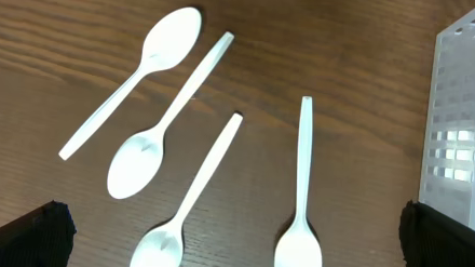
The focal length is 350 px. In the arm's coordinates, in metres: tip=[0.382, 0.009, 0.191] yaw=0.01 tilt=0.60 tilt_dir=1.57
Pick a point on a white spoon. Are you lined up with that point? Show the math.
White spoon: pixel (171, 38)
Going straight down, the gripper lands at: (229, 172)
Gap right in the image: about -0.051 m
Gap up in the image: about 0.112 m
Image right, in the arm's axes = (cos(yaw), sin(yaw)) = (cos(0.01), sin(0.01)) = (1.000, 0.010)
Image up, in the arm's axes = (-sin(yaw), cos(yaw)) = (-0.010, 1.000)
Move = gap right * image right + gap up * image up = -0.051 * (1.000, 0.010) + 0.112 * (-0.010, 1.000) = (-0.052, 0.111) m
Target = tip + move = (0.382, 0.009) + (-0.052, 0.111) = (0.330, 0.120) m
Length of the move = sqrt((-0.052)^2 + 0.111^2) = 0.123 m
Lined up (within 0.02 m)? 0.123 >= 0.02, so no
